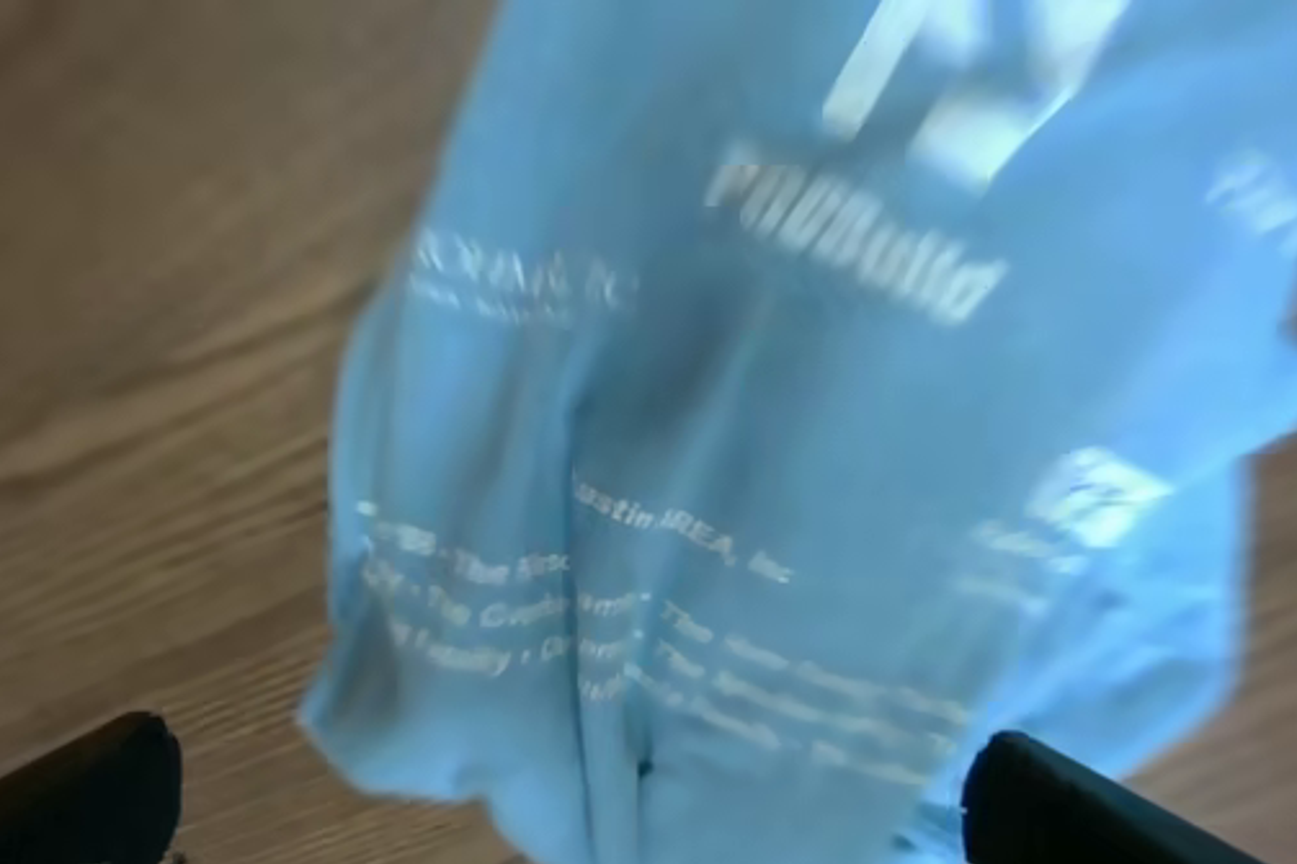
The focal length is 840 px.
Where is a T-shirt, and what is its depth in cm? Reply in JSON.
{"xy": [834, 491], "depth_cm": 15.9}
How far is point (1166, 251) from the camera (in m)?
0.149
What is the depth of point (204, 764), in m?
0.253
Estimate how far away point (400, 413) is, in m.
0.168
